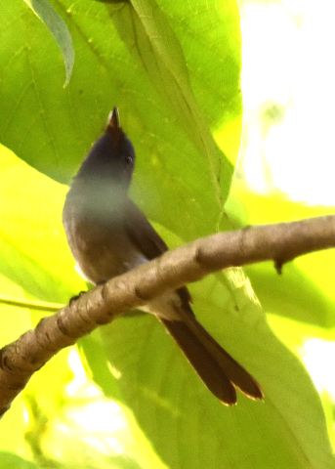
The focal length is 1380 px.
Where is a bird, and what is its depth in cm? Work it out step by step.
Location: (133, 245)
Opposite edges: (83, 160), (232, 404)
Apparent size = √((232 − 83)² + (404 − 160)²) = 286 px
Real size ≈ 13.0 cm
Depth = focal length × real size ÷ apparent size = 1380 × 13.0 ÷ 286 = 62.7 cm
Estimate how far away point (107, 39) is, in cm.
48.4
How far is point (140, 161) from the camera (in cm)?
47.5
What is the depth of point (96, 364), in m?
0.542
